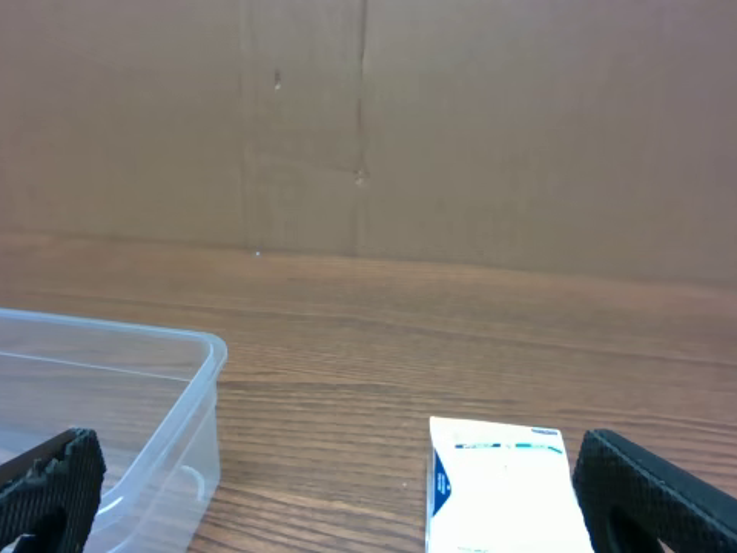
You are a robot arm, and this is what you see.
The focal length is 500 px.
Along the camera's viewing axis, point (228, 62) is 57.1 cm out.
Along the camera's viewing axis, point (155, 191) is 64.9 cm out.
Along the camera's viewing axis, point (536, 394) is 41.1 cm out.
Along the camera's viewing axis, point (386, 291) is 56.5 cm out.
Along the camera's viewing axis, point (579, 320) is 51.7 cm out.
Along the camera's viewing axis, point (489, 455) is 29.7 cm out.
